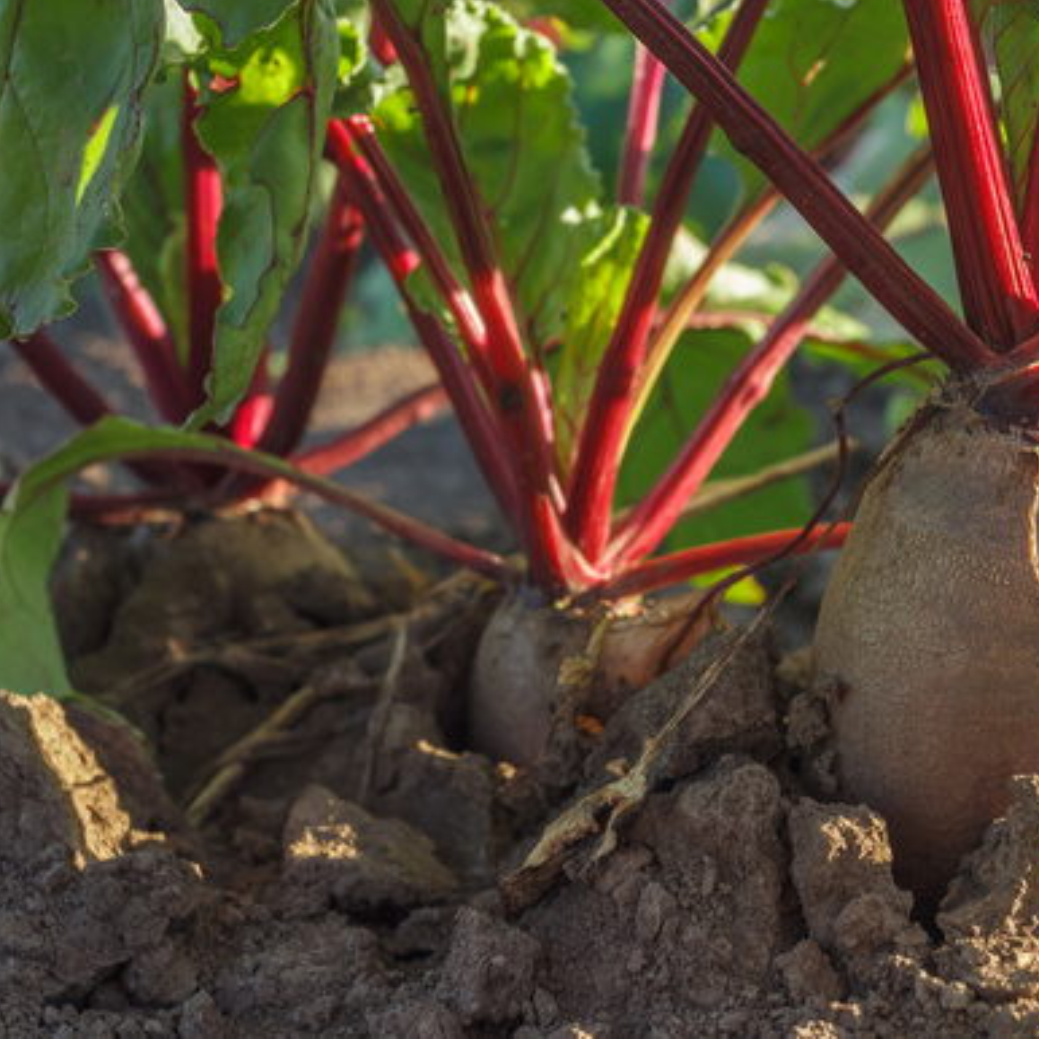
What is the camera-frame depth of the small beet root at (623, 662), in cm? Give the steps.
Edges: (483, 629), (708, 629)
Actual span across the line of sight ≈ 4.7 cm
Span in the image = 708 - 483 = 225 px
Focal length ≈ 4020 px
Depth = focal length × actual span / span in the image = 4020 × 4.7 / 225 = 84.0 cm
